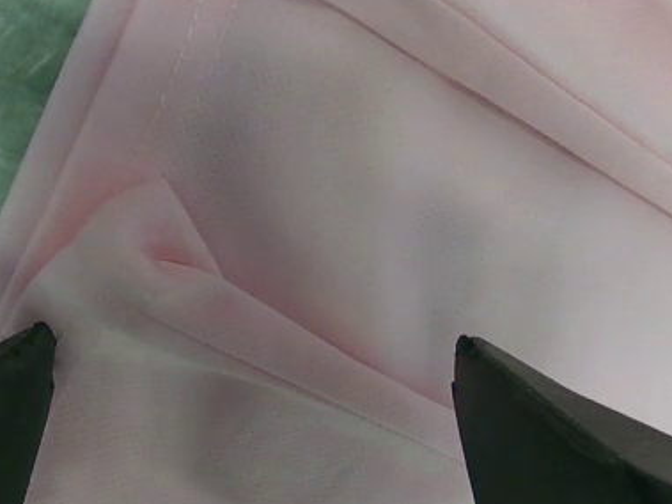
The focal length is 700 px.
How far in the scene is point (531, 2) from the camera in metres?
0.16

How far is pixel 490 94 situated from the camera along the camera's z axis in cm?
16.0

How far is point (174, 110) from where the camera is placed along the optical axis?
0.466ft

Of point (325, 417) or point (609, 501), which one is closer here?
point (609, 501)

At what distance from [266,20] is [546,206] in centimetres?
8.1

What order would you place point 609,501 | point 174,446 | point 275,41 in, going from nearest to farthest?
point 609,501 → point 275,41 → point 174,446

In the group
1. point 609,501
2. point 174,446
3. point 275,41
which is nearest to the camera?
point 609,501

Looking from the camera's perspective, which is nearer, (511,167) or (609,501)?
(609,501)

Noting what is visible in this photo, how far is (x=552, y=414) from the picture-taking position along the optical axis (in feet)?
0.33

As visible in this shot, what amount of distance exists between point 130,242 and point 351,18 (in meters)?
0.07

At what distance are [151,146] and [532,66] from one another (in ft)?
0.28

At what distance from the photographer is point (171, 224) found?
148mm

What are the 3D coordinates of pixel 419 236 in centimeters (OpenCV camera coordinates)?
(1.9, -0.3, 16.7)

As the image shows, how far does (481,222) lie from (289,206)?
48mm

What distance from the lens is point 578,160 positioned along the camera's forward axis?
17.2 cm

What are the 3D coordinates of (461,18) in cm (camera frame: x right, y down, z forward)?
(2.7, -5.0, 15.3)

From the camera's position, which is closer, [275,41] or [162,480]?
[275,41]

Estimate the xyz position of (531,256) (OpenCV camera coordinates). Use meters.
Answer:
(0.048, 0.001, 0.177)

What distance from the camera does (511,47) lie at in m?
0.16

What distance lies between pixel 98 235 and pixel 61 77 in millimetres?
32

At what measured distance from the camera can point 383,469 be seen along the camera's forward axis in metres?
0.19

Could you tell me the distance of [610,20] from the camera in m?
0.16

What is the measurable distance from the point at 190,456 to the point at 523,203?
0.336ft
